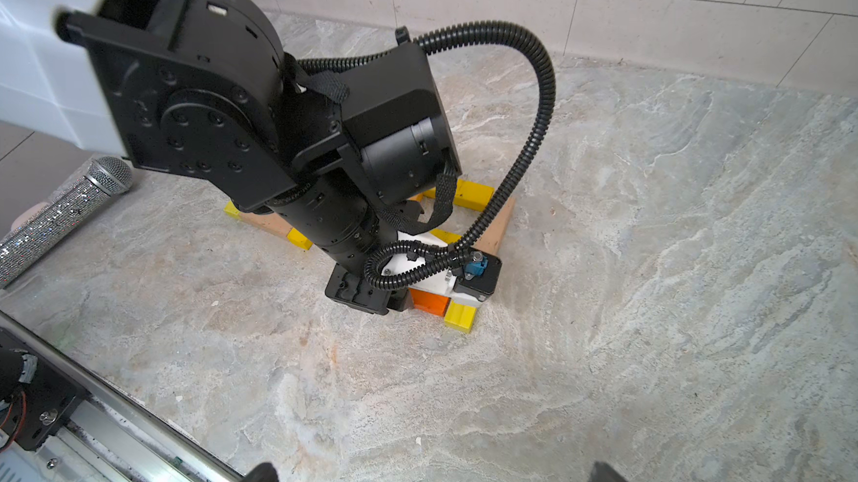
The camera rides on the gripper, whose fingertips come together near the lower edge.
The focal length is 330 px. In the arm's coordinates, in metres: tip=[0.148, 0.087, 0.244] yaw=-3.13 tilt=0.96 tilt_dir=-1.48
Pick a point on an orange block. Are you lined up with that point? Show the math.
Orange block: pixel (423, 303)
Spot straight below the gripper: (456, 479)
Error right in the picture ≈ -0.031 m
Error up in the picture ≈ 0.162 m
Picture right, in the arm's axes = (cos(yaw), sin(yaw)) = (cos(-3.13), sin(-3.13)) = (-1.000, -0.012)
Picture up, in the arm's axes = (-sin(yaw), cos(yaw)) = (0.012, -1.000)
Move = error right · picture right + error up · picture up = -0.031 · (-1.000, -0.012) + 0.162 · (0.012, -1.000) = (0.033, -0.162) m
New position = tip + move = (0.148, 0.087) + (0.033, -0.162) = (0.181, -0.075) m
Distance to move = √(0.033² + (-0.162)²) = 0.165 m
Lined up (within 0.02 m)? 0.165 ≥ 0.02, so no
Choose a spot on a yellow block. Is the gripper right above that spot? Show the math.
Yellow block: pixel (459, 315)
Spot straight below the gripper: (456, 479)
Error right in the picture ≈ 0.009 m
Error up in the picture ≈ 0.146 m
Picture right, in the arm's axes = (cos(yaw), sin(yaw)) = (cos(-3.13), sin(-3.13)) = (-1.000, -0.012)
Picture up, in the arm's axes = (-sin(yaw), cos(yaw)) = (0.012, -1.000)
Move = error right · picture right + error up · picture up = 0.009 · (-1.000, -0.012) + 0.146 · (0.012, -1.000) = (-0.007, -0.146) m
New position = tip + move = (0.148, 0.087) + (-0.007, -0.146) = (0.141, -0.059) m
Distance to move = √((-0.007)² + (-0.146)²) = 0.146 m
Lined up (within 0.02 m)? 0.146 ≥ 0.02, so no
